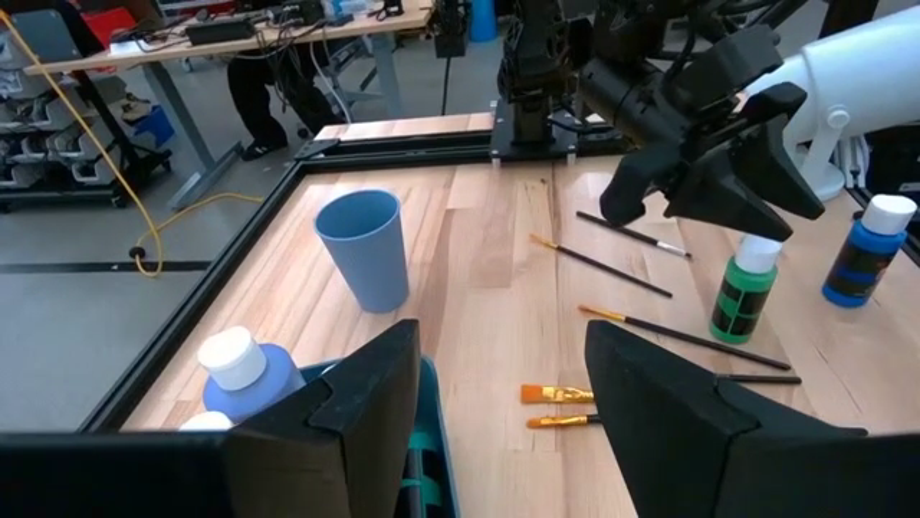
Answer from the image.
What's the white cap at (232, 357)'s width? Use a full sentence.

The real width of the white cap at (232, 357) is roughly 1.0in.

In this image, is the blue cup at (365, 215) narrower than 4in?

Yes

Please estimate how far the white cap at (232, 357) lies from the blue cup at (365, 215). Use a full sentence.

As the crow flies, the white cap at (232, 357) to the blue cup at (365, 215) is 9.9in.

